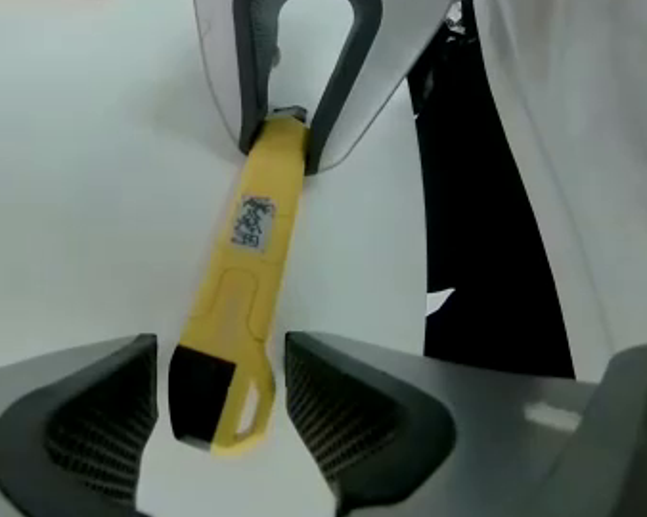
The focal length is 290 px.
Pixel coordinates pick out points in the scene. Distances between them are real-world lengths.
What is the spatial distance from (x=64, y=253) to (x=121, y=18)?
188mm

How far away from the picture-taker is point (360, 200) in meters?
0.156

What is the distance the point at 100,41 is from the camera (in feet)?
0.386

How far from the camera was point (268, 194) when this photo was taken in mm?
113

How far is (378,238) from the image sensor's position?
154mm

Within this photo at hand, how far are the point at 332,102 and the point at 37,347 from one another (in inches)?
6.47

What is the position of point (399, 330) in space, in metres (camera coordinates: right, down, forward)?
(0.036, 0.034, 0.146)

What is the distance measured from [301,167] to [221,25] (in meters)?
0.072

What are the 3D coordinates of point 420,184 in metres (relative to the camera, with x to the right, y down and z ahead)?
(0.059, -0.041, 0.175)

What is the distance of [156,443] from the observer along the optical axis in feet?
0.363

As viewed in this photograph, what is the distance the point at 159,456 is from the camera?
0.368 feet

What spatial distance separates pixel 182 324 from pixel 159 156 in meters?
0.084

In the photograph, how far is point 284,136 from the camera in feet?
0.426

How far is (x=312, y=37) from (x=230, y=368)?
231 mm

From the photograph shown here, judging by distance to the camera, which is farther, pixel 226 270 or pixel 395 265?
pixel 395 265

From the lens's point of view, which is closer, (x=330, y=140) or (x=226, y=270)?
(x=226, y=270)

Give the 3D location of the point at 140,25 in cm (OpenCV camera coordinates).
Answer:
(-12.0, -16.7, 13.3)

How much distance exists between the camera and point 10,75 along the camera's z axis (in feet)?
0.278

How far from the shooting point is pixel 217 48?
0.096m

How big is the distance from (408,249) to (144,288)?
5.12 inches
